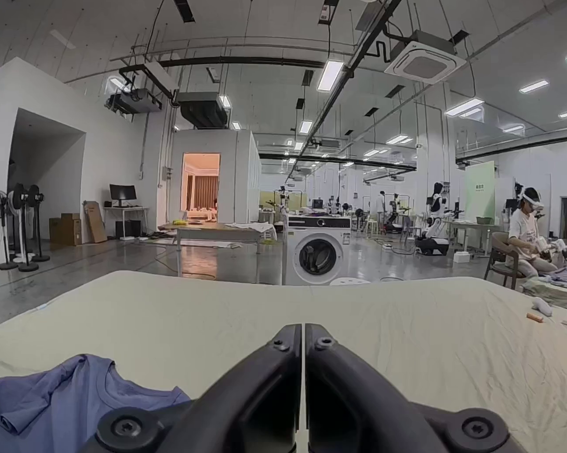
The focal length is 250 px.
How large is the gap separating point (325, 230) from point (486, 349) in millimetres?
1797

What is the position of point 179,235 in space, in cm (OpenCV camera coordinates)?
(-94.7, 8.2, 216.2)

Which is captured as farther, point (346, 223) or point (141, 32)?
point (141, 32)

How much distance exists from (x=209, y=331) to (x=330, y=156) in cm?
858.1

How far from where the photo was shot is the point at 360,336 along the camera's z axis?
2.162 feet

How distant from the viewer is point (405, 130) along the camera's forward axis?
7932mm

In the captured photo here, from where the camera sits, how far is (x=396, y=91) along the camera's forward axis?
7379mm

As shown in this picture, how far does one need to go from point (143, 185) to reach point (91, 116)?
244.1 cm

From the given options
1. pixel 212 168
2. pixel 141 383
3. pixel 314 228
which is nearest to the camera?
pixel 141 383

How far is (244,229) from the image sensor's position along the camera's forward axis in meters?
2.080

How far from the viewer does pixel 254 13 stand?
429.8 centimetres

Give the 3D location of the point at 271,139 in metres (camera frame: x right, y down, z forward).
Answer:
(-0.486, -3.287, 9.077)

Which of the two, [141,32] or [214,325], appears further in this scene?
[141,32]

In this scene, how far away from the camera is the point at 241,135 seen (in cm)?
700.0

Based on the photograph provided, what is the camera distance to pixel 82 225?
4184 mm

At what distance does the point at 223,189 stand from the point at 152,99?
3208mm

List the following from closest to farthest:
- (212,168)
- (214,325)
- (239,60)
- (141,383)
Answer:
(141,383)
(214,325)
(239,60)
(212,168)

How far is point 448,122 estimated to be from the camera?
6.355m

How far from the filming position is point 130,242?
16.859 feet

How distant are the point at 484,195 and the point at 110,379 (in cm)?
631.6

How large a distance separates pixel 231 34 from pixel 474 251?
8119mm

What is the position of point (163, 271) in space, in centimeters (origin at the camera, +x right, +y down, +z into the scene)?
(-164.7, 61.7, 315.7)

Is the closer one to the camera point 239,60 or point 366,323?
point 366,323
